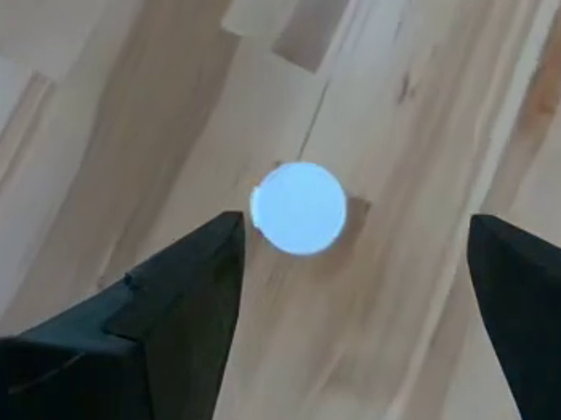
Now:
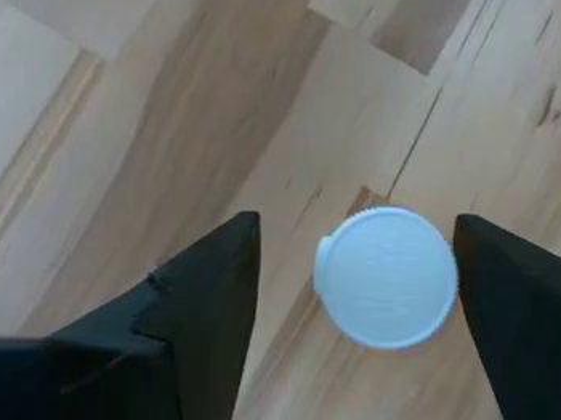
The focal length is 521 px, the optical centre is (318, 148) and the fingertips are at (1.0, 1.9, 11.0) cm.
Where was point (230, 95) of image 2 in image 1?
[164, 101]
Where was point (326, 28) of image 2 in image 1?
[236, 41]
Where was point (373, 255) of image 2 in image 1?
[295, 194]
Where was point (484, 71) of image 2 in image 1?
[358, 67]
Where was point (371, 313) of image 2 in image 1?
[292, 234]
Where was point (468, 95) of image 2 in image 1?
[348, 86]
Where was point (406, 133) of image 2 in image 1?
[304, 119]
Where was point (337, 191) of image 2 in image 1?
[259, 166]
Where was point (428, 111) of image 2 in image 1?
[320, 100]
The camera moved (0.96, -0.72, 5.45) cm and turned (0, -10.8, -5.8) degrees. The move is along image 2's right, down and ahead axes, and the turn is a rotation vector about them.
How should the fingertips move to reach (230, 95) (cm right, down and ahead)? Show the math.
Same point in image 1: (164, 101)
Lens distortion: small
With the camera's turn undone = (164, 101) rotated by (0, 10.8, 5.8) degrees = (271, 93)
Disparity in x = 271 - 230 = 41 px
Pixels from centre = 271 - 318 = -47 px
Depth = (focal length × move right - pixels from centre × move ahead) / disparity = (521 × 0.96 - (-47) × 5.45) / 41 = (500.16 - (-256.15)) / 41 = 756.31 / 41 = 18.4 cm
Right of the camera = (x - centre x) × depth / focal length = (230 - 318) × 18.4 / 521 = -3.1 cm
Down from the camera = (y - centre y) × depth / focal length = (95 - 148) × 18.4 / 521 = -1.9 cm
From the fingertips = (right, down, depth) - fingertips = (-3.1, -1.9, 18.4) - (1.0, 1.9, 11.0) = (-4.1, -3.8, 7.4) cm
Would the fingertips close on that exact spot? no
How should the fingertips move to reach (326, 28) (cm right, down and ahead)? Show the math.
Same point in image 1: (236, 41)
Lens distortion: small
With the camera's turn undone = (236, 41) rotated by (0, 10.8, 5.8) degrees = (346, 39)
Disparity in x = 346 - 326 = 20 px
Pixels from centre = 346 - 318 = 28 px
Depth = (focal length × move right - pixels from centre × move ahead) / disparity = (521 × 0.96 - 28 × 5.45) / 20 = (500.16 - 152.6) / 20 = 347.56 / 20 = 17.4 cm
Right of the camera = (x - centre x) × depth / focal length = (326 - 318) × 17.4 / 521 = 0.3 cm
Down from the camera = (y - centre y) × depth / focal length = (28 - 148) × 17.4 / 521 = -4.0 cm
From the fingertips = (right, down, depth) - fingertips = (0.3, -4.0, 17.4) - (1.0, 1.9, 11.0) = (-0.7, -5.9, 6.4) cm
Would the fingertips close on that exact spot? no
